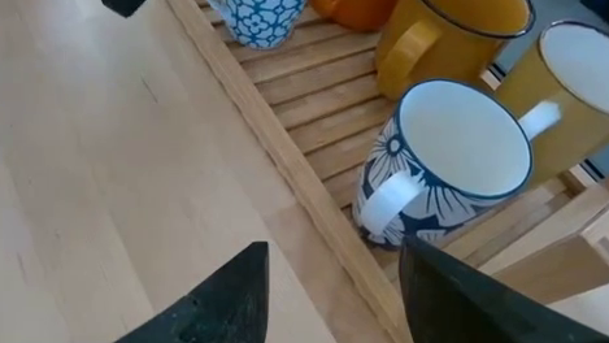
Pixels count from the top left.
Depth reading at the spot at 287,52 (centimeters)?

40.8

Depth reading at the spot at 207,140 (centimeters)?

33.8

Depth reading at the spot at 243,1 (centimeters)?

34.6

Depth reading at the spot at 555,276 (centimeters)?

16.2

